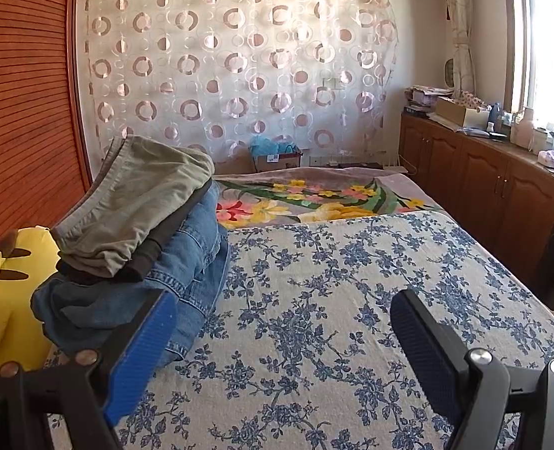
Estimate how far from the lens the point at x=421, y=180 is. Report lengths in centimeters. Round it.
Approx. 205 centimeters

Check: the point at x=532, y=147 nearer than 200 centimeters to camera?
Yes

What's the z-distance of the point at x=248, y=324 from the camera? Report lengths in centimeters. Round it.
Approx. 34 centimeters

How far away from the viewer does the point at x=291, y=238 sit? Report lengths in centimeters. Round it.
Approx. 51 centimeters

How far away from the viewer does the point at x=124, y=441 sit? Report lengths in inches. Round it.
Approx. 8 inches

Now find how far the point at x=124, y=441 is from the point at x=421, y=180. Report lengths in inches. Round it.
Approx. 89 inches

